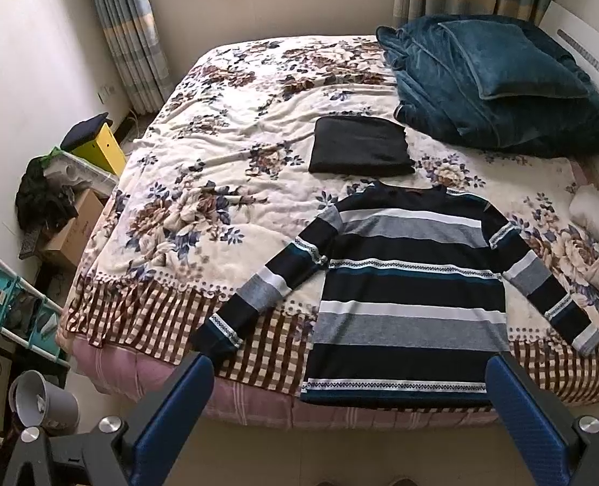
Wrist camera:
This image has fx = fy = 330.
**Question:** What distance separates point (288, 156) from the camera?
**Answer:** approx. 39.5 inches

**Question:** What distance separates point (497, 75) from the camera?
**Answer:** approx. 32.5 inches

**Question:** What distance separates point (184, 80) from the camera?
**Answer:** approx. 59.5 inches

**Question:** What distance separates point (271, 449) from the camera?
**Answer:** approx. 39.0 inches

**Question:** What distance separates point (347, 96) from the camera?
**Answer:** approx. 45.5 inches

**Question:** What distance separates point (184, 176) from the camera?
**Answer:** approx. 40.7 inches

